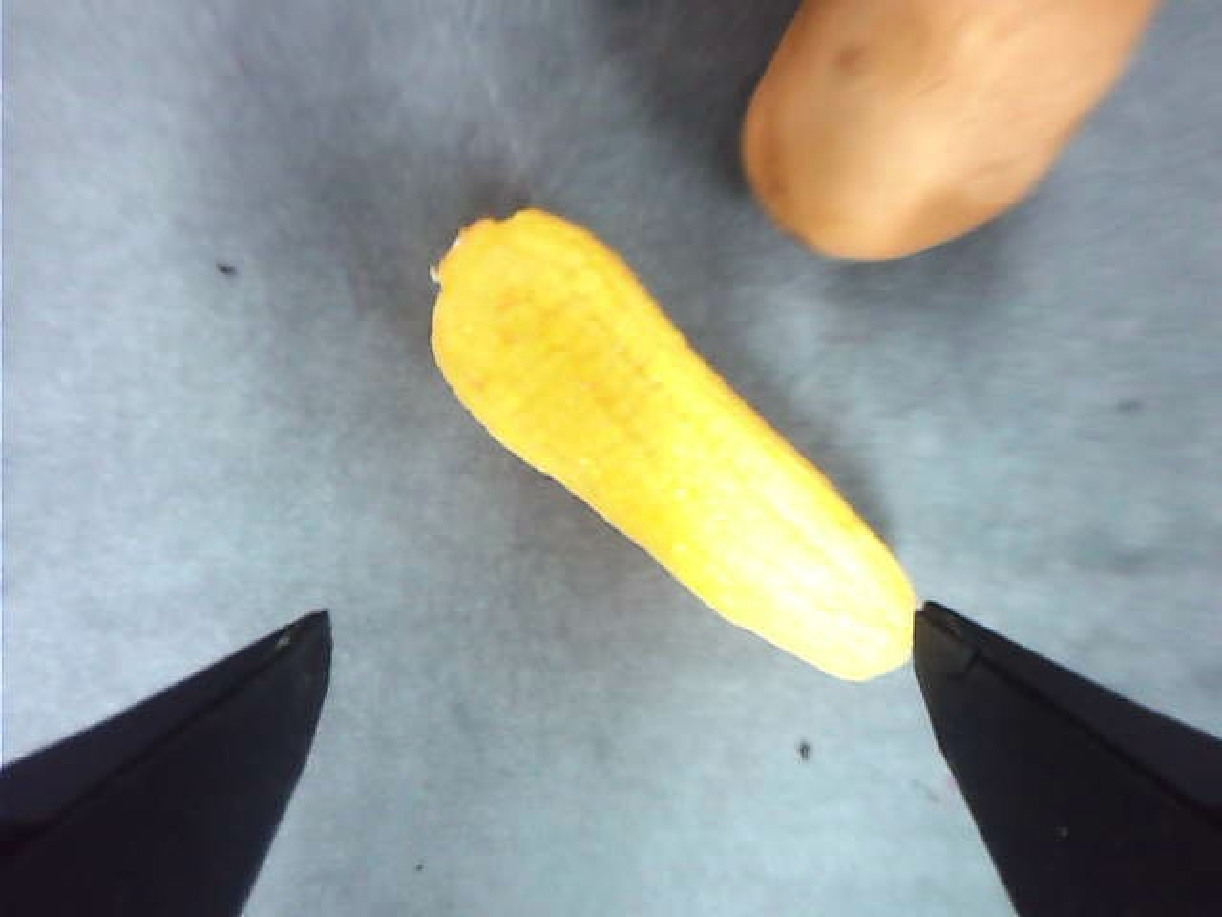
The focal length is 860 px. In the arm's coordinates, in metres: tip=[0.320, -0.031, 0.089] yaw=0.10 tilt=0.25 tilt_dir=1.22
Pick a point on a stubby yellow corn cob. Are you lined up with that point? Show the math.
Stubby yellow corn cob: pixel (659, 438)
Going straight down, the gripper lands at: (589, 528)
Gap right in the picture ≈ 0.012 m
Gap up in the picture ≈ 0.026 m
Picture right, in the arm's axes = (cos(yaw), sin(yaw)) = (cos(0.10), sin(0.10)) = (0.995, 0.100)
Picture up, in the arm's axes = (-sin(yaw), cos(yaw)) = (-0.100, 0.995)
Move = gap right × picture right + gap up × picture up = 0.012 × (0.995, 0.100) + 0.026 × (-0.100, 0.995) = (0.009, 0.027) m
Goal = tip + move = (0.320, -0.031) + (0.009, 0.027) = (0.329, -0.004) m
Distance to move = √(0.009² + 0.027²) = 0.028 m
Lined up (within 0.02 m)? 0.028 ≥ 0.02, so no
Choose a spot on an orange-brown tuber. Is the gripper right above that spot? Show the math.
Orange-brown tuber: pixel (927, 113)
Going straight down, the gripper lands at: (589, 528)
Gap right in the picture ≈ 0.058 m
Gap up in the picture ≈ 0.085 m
Picture right, in the arm's axes = (cos(yaw), sin(yaw)) = (cos(0.10), sin(0.10)) = (0.995, 0.100)
Picture up, in the arm's axes = (-sin(yaw), cos(yaw)) = (-0.100, 0.995)
Move = gap right × picture right + gap up × picture up = 0.058 × (0.995, 0.100) + 0.085 × (-0.100, 0.995) = (0.049, 0.090) m
Goal = tip + move = (0.320, -0.031) + (0.049, 0.090) = (0.369, 0.059) m
Distance to move = √(0.049² + 0.090²) = 0.102 m
Lined up (within 0.02 m)? 0.102 ≥ 0.02, so no
